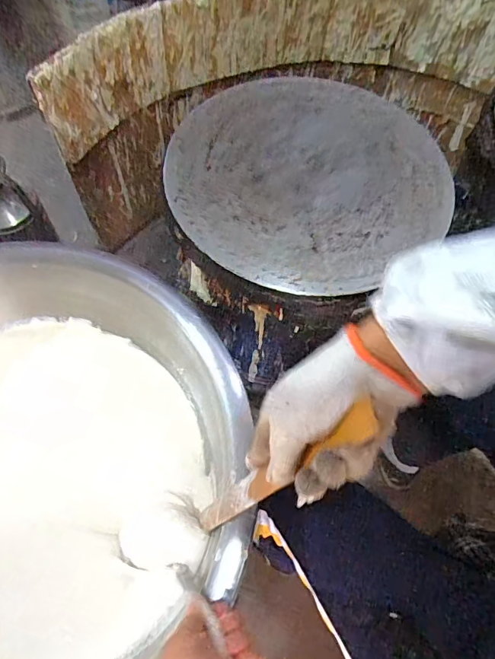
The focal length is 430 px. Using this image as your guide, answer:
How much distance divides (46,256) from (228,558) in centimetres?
46.7

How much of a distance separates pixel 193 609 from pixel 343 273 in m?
0.385

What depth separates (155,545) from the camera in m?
0.546

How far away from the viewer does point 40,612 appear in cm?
55.3

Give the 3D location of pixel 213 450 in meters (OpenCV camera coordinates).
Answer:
(-0.046, 0.165, 0.589)

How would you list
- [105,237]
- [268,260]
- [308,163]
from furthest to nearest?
[105,237] > [308,163] > [268,260]

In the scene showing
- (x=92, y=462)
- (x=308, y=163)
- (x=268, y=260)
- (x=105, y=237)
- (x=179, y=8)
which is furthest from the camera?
(x=105, y=237)

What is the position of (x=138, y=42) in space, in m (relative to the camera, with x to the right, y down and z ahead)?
(-0.234, -0.619, 0.937)

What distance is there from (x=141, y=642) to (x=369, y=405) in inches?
17.60

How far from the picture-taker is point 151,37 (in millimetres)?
952

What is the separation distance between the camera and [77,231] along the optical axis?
4.557 ft

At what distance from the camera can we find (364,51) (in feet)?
3.661

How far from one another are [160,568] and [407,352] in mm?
427

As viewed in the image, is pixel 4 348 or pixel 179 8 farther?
pixel 179 8

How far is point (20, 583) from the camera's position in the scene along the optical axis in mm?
567

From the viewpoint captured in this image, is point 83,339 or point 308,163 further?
point 83,339

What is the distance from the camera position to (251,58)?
109.6cm

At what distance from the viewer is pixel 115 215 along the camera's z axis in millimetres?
1239

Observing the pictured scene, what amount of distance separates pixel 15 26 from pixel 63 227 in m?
1.241

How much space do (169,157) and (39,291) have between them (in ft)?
0.936

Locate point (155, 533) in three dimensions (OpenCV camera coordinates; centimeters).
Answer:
(-11.7, 26.1, 55.4)

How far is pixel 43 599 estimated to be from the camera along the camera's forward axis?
1.838ft

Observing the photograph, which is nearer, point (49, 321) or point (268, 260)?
point (268, 260)
